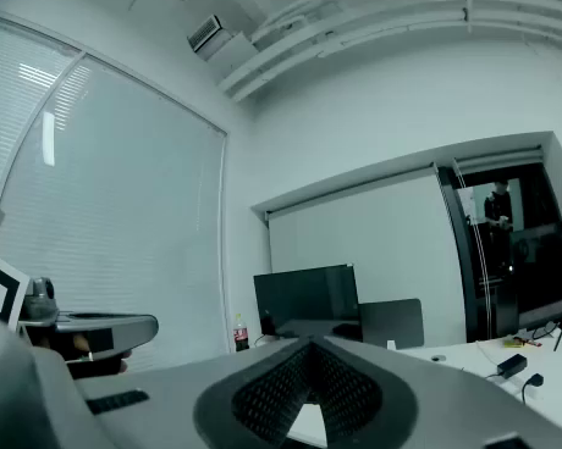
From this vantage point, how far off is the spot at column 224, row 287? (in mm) 1158 mm
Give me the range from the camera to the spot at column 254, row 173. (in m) 1.620 m
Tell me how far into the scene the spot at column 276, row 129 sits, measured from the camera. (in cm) 161.1 cm
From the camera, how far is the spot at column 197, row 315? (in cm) 97.3 cm
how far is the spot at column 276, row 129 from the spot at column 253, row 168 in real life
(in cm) 40.6 cm
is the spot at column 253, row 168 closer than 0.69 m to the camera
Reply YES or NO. NO
